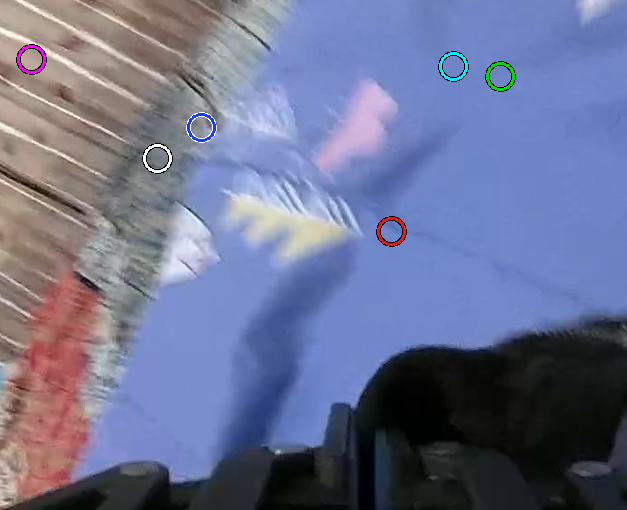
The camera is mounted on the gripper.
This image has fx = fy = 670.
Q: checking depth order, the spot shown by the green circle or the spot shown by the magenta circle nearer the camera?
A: spot shown by the green circle
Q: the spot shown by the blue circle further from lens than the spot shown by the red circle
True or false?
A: True
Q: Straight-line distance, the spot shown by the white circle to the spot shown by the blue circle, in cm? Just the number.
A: 7.1
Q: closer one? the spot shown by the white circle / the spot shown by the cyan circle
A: spot shown by the cyan circle
